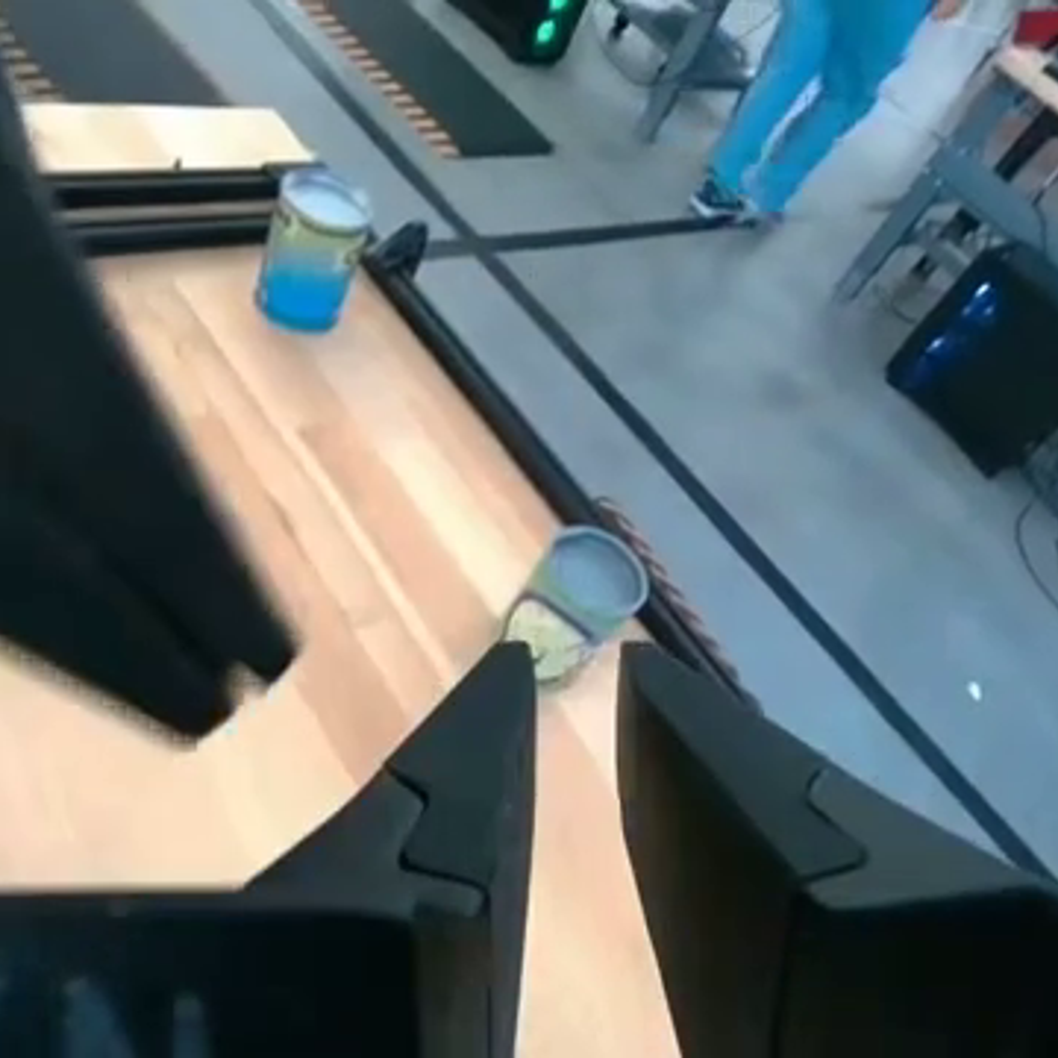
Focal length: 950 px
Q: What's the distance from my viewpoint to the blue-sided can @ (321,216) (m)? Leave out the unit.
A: 0.662
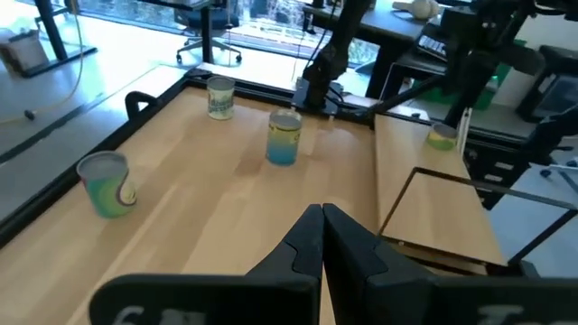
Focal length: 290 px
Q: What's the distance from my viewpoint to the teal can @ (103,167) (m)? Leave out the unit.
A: 0.428
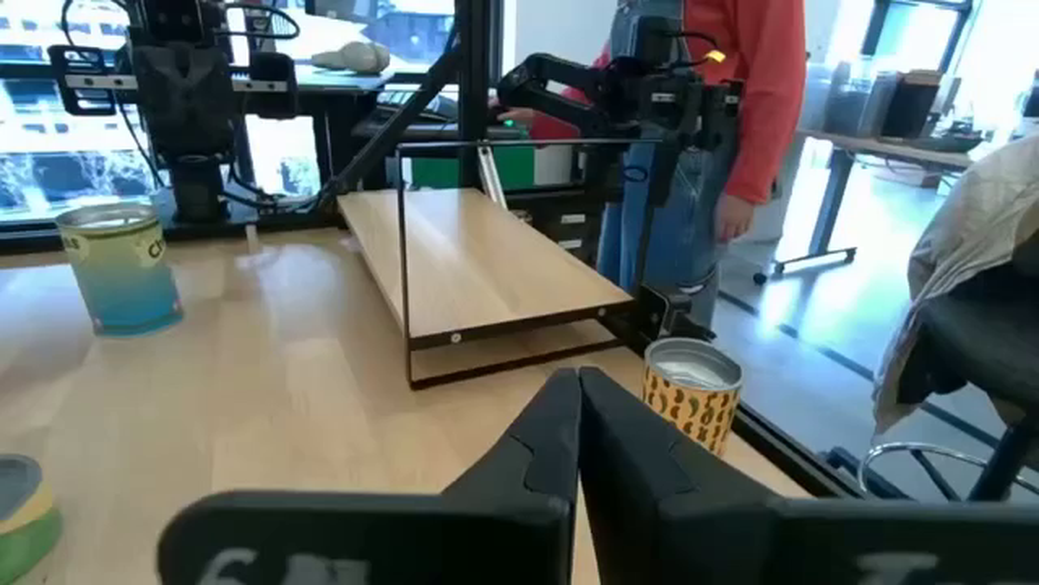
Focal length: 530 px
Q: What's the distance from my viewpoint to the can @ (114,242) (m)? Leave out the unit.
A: 0.411
